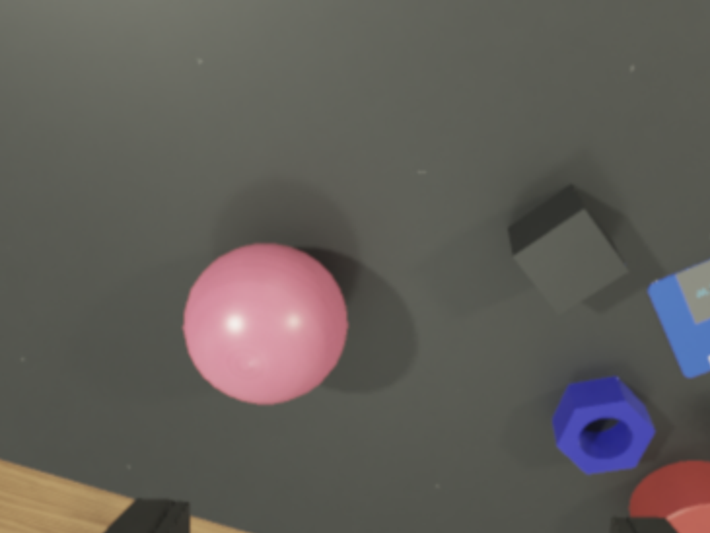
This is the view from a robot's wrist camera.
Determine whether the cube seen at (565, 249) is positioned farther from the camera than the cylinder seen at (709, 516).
No
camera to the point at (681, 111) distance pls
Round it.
Approx. 26 cm
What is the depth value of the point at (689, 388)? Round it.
Approx. 31 cm
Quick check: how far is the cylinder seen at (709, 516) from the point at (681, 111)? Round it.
Approx. 18 cm
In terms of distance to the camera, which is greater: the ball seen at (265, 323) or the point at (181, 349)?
The point at (181, 349)
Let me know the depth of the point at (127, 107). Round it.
Approx. 29 cm
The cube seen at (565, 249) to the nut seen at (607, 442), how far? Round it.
Approx. 12 cm
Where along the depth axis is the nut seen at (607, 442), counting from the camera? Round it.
Approx. 31 cm
